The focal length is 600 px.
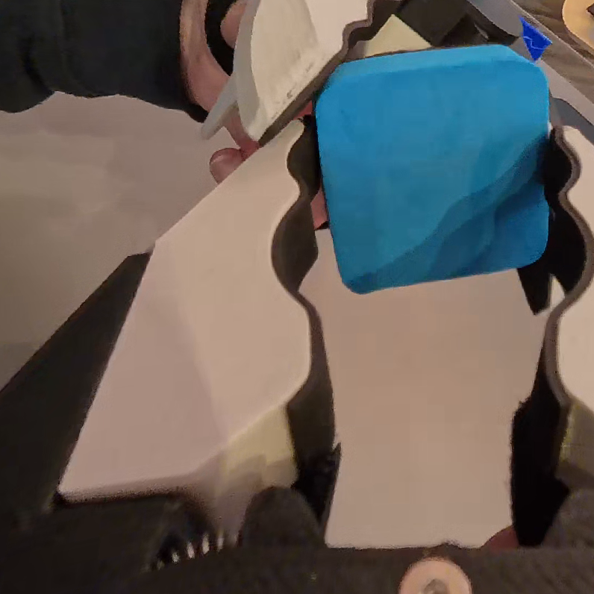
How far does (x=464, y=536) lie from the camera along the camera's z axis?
0.296 m

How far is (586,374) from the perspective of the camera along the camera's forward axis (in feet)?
0.230

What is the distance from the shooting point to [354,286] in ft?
0.439

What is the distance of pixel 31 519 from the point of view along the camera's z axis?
7.1 centimetres

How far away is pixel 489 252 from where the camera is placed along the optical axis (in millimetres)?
129

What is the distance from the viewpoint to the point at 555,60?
3116 mm

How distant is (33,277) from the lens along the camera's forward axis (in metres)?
0.350

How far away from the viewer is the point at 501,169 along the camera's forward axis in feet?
0.391

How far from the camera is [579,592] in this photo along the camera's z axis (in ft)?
0.168
